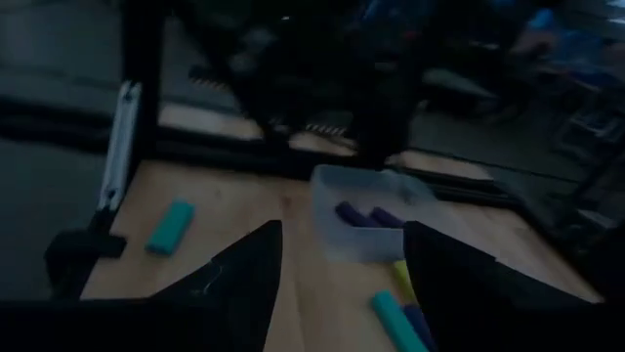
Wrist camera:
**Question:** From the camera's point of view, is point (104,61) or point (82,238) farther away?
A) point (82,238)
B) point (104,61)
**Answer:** B

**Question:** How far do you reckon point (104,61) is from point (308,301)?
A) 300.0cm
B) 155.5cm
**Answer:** A

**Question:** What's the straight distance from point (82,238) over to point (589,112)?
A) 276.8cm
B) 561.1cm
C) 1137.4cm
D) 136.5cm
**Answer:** B

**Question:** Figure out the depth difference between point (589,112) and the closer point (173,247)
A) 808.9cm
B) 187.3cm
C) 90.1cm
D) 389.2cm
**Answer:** D

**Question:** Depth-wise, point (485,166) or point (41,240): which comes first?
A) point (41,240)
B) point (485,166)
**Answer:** A

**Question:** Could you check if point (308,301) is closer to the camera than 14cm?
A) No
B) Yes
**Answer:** A

